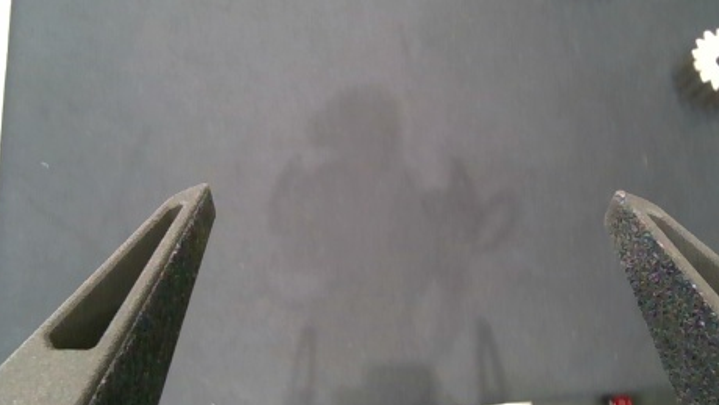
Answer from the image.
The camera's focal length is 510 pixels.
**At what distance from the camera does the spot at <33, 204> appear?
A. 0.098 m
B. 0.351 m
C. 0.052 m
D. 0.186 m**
B

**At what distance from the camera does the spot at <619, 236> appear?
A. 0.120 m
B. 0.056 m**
A

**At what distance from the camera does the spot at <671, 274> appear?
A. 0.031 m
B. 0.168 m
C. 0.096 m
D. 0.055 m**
C

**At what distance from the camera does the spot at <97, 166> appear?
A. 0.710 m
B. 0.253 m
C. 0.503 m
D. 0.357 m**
D

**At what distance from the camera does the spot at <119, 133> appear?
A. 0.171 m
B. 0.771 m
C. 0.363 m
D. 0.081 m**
C

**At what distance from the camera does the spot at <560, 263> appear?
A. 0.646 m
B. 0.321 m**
B

